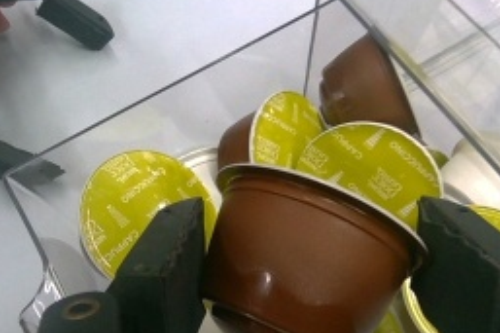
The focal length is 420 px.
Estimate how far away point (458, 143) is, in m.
0.19
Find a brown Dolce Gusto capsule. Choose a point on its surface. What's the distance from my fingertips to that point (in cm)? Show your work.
Where the fingertips would meet: pixel (307, 228), depth ≈ 11.2 cm
Brown Dolce Gusto capsule: pixel (360, 88), depth ≈ 16.6 cm
Ahead = object depth - fingertip depth = 16.6 - 11.2 = 5.4 cm
Right of the fingertips ≈ 2.5 cm
Down from the fingertips ≈ -5.2 cm
Straight-line distance = √(ahead² + right² + down²) = √(5.4² + 2.5² + (-5.2)²) = 7.9 cm
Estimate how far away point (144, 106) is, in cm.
14.3
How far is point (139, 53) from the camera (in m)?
0.27
